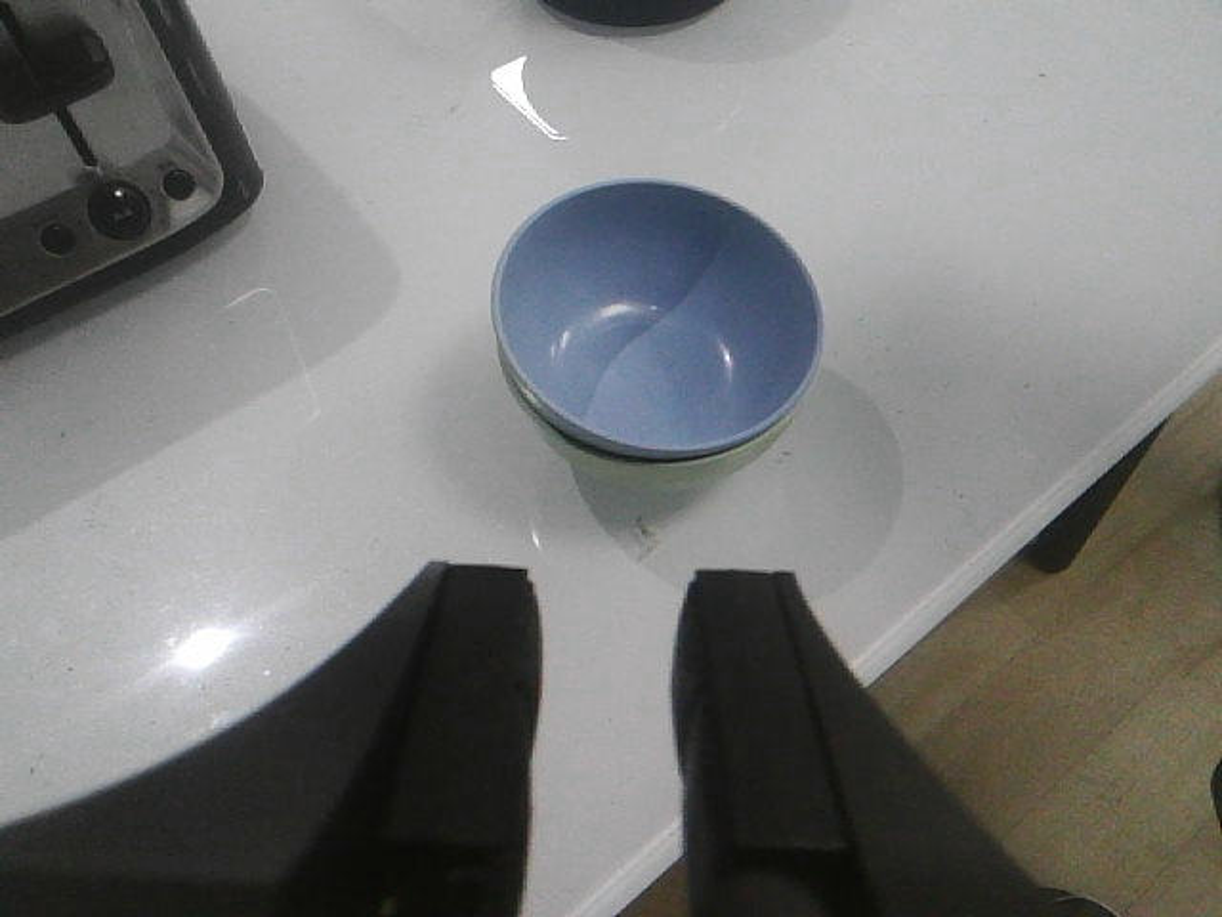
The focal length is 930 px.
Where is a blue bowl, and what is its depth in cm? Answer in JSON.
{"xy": [659, 319], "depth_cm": 43.6}
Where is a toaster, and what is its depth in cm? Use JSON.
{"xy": [128, 163], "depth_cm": 44.5}
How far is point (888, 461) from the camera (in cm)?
41.8
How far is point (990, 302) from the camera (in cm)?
47.1
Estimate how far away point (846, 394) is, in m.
0.440
